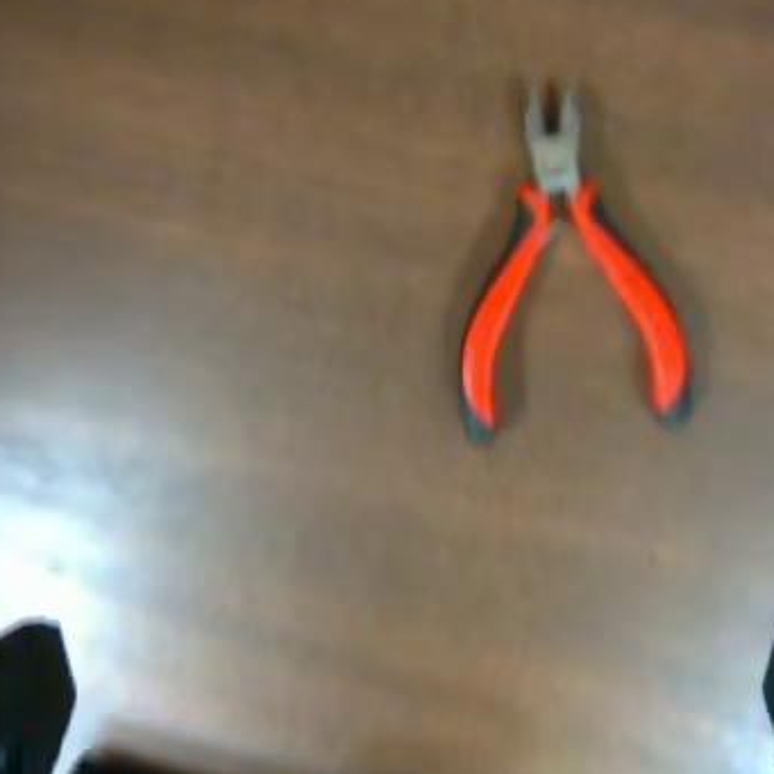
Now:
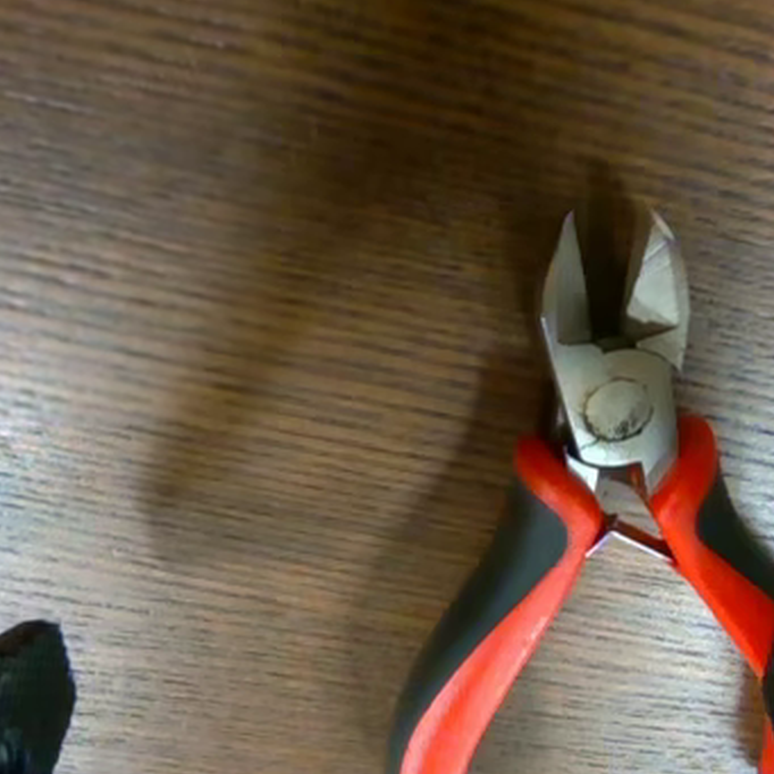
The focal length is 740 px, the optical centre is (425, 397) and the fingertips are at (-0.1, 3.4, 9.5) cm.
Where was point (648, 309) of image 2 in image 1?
[567, 120]
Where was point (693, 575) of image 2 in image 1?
[588, 235]
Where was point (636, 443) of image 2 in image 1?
[564, 176]
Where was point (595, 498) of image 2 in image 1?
[551, 202]
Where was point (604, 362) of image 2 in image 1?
[549, 136]
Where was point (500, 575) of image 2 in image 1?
[514, 239]
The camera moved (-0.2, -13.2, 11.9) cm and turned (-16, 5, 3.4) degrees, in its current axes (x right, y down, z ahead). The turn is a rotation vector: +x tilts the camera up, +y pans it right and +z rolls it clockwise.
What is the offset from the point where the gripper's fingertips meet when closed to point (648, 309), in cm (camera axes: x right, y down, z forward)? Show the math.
Same point in image 1: (567, 120)
Lens distortion: small
Corrected for the turn = (567, 120) rotated by (16, -5, -3.4) degrees = (493, -153)
Shift in y = -153 - 309 = -462 px
Pixels from centre = -153 - 397 = -550 px
Depth = (focal length × move down - pixels from centre × move ahead) / shift = (740 × (-13.2) - (-550) × 11.9) / (-462) = (-9768 - (-6545)) / (-462) = -3223 / (-462) = 7.0 cm
Right of the camera = (x - centre x) × depth / focal length = (648 - 425) × 7.0 / 740 = 2.1 cm
Down from the camera = (y - centre y) × depth / focal length = (309 - 397) × 7.0 / 740 = -0.8 cm
Offset = (right, down, depth) - fingertips = (2.1, -0.8, 7.0) - (-0.1, 3.4, 9.5) = (2.2, -4.2, -2.5) cm
Between the fingers? no
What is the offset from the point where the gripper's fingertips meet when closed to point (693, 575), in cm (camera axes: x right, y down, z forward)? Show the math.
Same point in image 1: (588, 235)
Lens distortion: small
Corrected for the turn = (588, 235) rotated by (16, -5, -3.4) degrees = (518, -6)
Shift in y = -6 - 575 = -581 px
Pixels from centre = -6 - 397 = -403 px
Depth = (focal length × move down - pixels from centre × move ahead) / shift = (740 × (-13.2) - (-403) × 11.9) / (-581) = (-9768 - (-4795.7)) / (-581) = -4972.3 / (-581) = 8.6 cm
Right of the camera = (x - centre x) × depth / focal length = (693 - 425) × 8.6 / 740 = 3.1 cm
Down from the camera = (y - centre y) × depth / focal length = (575 - 397) × 8.6 / 740 = 2.1 cm
Offset = (right, down, depth) - fingertips = (3.1, 2.1, 8.6) - (-0.1, 3.4, 9.5) = (3.2, -1.3, -0.9) cm
Between the fingers? maybe
